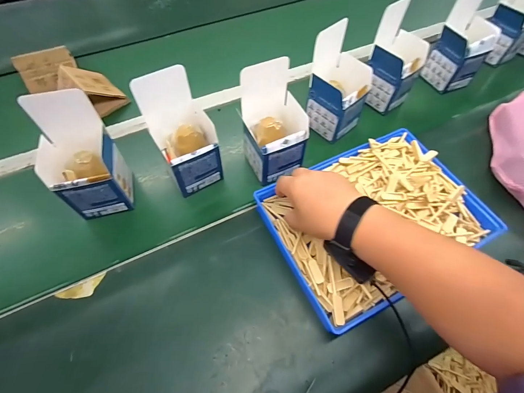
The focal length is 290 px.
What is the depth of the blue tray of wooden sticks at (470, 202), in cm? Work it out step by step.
Edge pixels: (293, 275), (457, 177)
Actual size ~ 29.8 cm
Size in the image = sqrt((457 - 293)**2 + (275 - 177)**2) = 191 px
Distance = focal length * actual size / size in the image = 290 * 29.8 / 191 = 45.2 cm
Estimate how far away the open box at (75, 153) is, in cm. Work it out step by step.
Edge pixels: (62, 90), (94, 218)
Actual size ~ 19.9 cm
Size in the image = sqrt((94 - 62)**2 + (218 - 90)**2) = 132 px
Distance = focal length * actual size / size in the image = 290 * 19.9 / 132 = 43.7 cm
